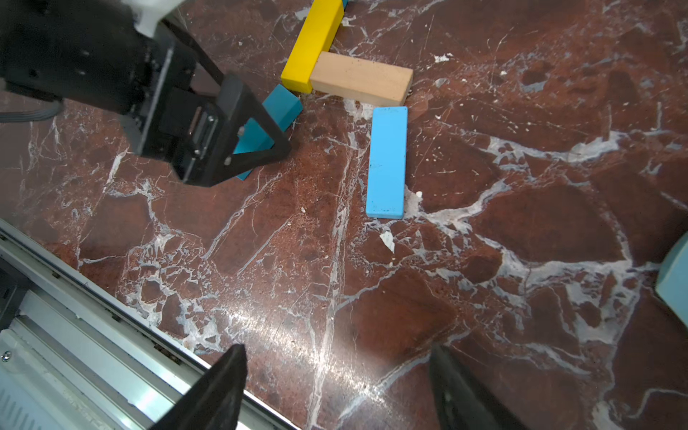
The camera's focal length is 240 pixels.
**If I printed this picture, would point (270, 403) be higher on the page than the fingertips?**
no

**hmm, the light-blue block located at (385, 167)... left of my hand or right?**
right

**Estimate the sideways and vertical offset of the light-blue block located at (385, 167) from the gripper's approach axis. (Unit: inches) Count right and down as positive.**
[1.5, -1.3]

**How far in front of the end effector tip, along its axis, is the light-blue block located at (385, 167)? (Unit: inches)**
5.0

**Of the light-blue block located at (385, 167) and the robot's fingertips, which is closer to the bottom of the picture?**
the robot's fingertips

